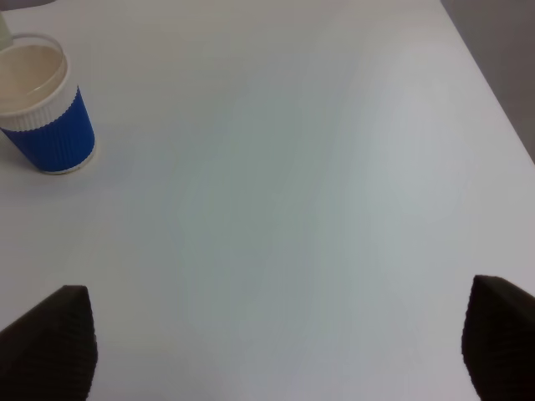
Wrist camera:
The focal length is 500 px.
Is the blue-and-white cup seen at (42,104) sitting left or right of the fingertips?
Left.
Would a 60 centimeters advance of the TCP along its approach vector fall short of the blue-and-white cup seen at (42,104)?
No.
